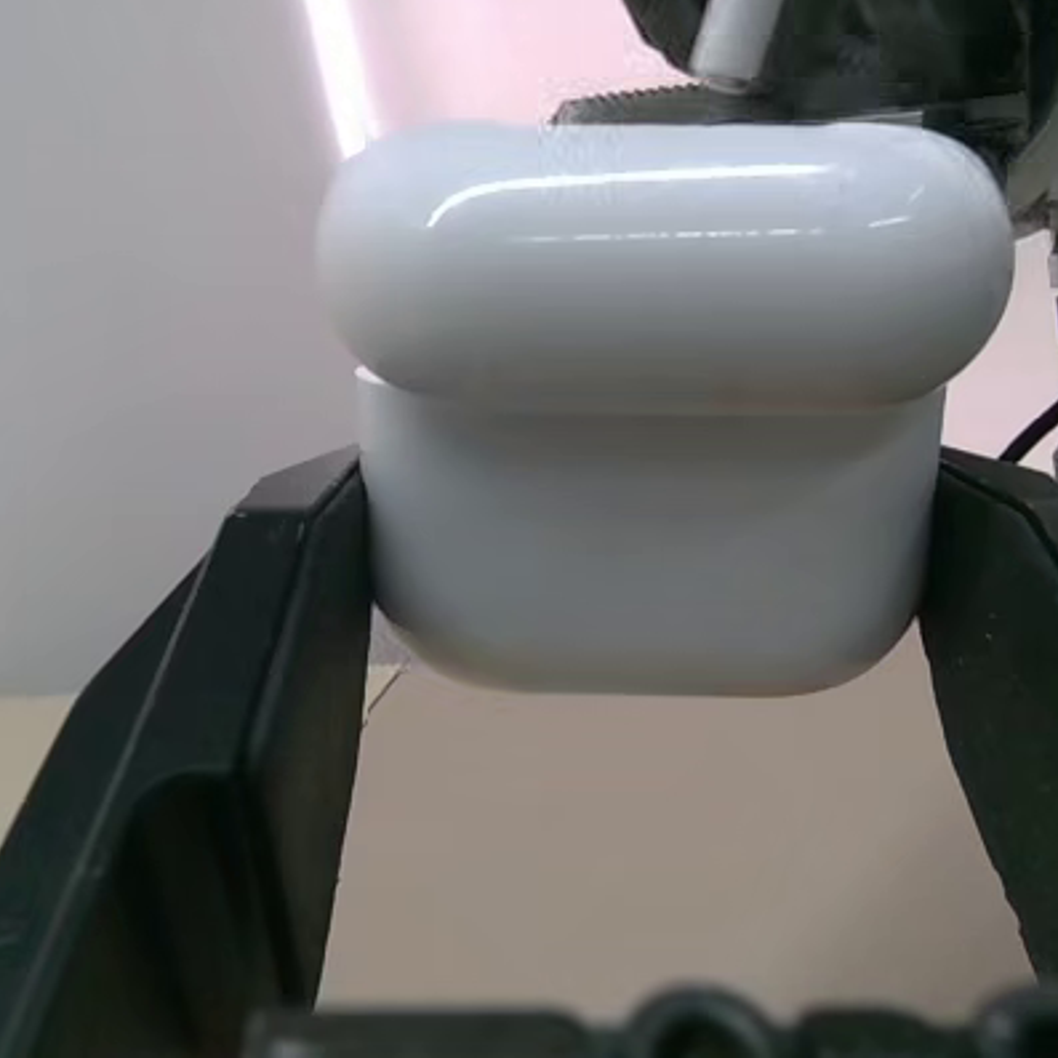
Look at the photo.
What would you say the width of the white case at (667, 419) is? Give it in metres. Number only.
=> 0.047
